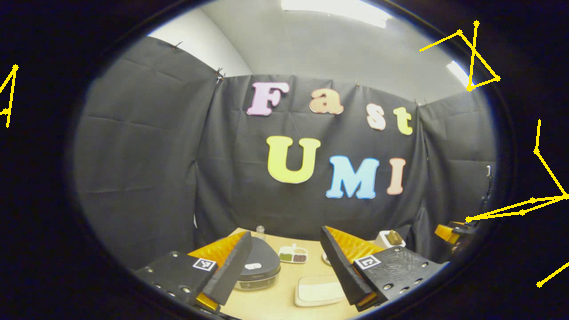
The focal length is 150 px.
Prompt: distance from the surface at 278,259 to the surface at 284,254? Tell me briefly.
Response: Roughly 24.7 cm.

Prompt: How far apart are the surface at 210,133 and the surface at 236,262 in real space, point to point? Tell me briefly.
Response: They're about 106.2 cm apart.

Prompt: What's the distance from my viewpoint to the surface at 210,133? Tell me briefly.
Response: 93.5 cm or so.

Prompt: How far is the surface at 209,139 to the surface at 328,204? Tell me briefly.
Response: Roughly 99.8 cm in a straight line.

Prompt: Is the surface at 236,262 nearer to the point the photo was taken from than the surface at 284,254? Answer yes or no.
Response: yes

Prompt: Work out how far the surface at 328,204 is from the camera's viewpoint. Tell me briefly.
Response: It's 87.7 cm away.

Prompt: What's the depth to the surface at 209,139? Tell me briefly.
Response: Somewhere near 93.2 cm.

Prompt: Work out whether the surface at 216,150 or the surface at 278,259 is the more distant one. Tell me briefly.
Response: The surface at 216,150, by depth.

